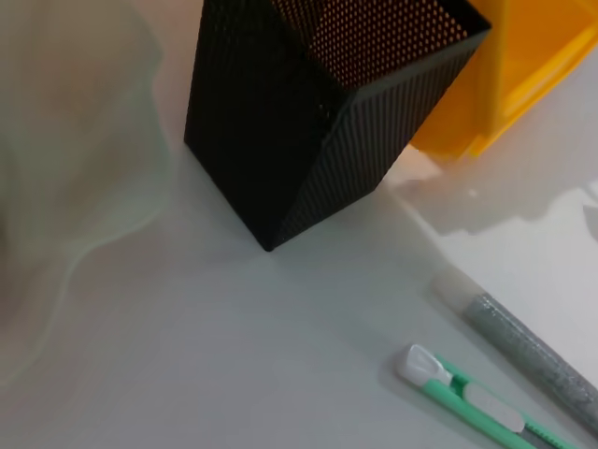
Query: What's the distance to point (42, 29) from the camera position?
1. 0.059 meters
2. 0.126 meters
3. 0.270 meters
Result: 3. 0.270 meters
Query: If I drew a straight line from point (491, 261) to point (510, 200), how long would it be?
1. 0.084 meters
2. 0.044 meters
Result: 2. 0.044 meters
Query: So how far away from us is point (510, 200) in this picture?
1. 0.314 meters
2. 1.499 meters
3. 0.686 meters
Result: 1. 0.314 meters
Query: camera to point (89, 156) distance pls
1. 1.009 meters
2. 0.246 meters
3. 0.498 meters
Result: 2. 0.246 meters
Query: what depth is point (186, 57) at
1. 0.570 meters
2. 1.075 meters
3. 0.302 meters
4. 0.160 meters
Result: 3. 0.302 meters
